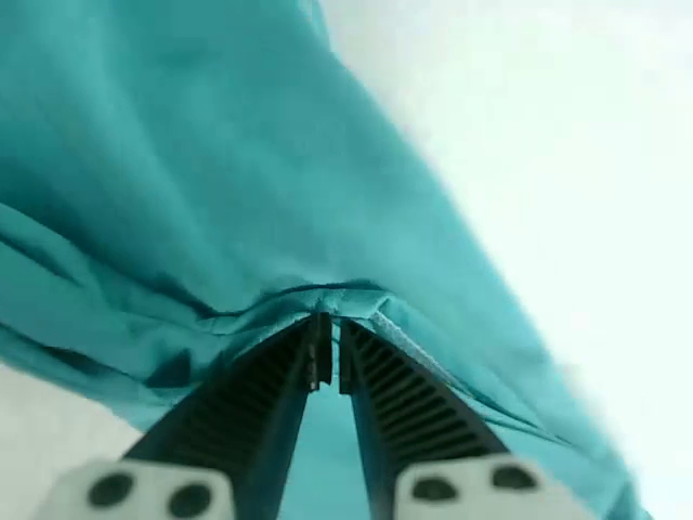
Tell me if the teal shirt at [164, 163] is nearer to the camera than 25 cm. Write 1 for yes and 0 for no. 1
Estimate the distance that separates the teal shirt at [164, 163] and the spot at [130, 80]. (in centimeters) 2.3
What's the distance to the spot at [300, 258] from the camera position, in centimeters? 14.3
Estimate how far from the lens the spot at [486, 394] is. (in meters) 0.157
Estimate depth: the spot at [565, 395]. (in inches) 6.6
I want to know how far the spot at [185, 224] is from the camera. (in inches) 5.4
